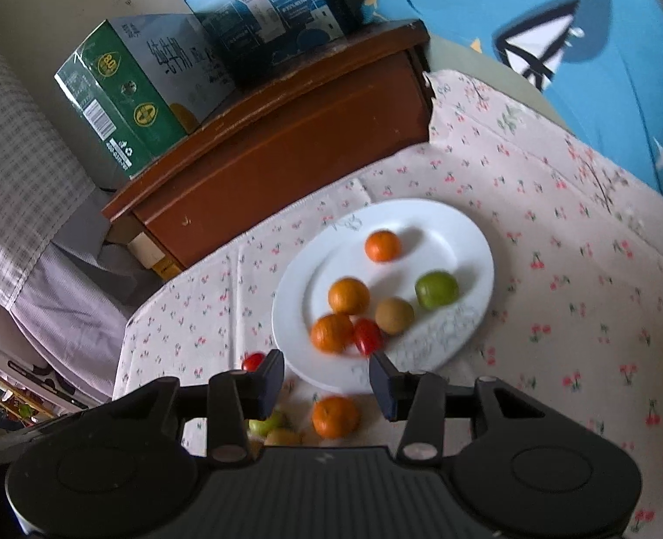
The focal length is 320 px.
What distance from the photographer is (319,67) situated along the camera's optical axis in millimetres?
317

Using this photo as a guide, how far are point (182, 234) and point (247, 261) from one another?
122 mm

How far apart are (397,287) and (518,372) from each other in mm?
126

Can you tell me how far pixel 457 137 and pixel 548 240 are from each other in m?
0.183

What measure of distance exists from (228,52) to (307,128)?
1.048ft

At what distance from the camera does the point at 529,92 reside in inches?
7.62

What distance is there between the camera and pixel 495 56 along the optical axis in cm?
20.6

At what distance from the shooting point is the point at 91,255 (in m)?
0.512

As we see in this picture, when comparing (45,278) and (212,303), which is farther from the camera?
(45,278)

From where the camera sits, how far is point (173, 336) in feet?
1.271

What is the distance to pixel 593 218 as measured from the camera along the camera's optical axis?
0.611 ft

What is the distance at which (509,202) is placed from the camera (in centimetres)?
28.1

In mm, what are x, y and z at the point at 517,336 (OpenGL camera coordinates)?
(131, -46, -198)

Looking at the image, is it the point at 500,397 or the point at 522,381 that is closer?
the point at 500,397

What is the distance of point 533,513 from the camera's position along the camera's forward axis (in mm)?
34

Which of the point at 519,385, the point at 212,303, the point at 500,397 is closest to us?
the point at 500,397

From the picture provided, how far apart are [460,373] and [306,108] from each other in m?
0.332

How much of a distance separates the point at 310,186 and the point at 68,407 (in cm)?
88.7

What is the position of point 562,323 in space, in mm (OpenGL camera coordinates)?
(163, -36, -184)

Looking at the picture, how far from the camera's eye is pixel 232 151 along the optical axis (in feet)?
1.234

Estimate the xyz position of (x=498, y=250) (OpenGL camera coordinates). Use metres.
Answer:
(0.144, 0.017, -0.255)

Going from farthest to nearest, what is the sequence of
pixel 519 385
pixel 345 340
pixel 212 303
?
pixel 212 303
pixel 345 340
pixel 519 385
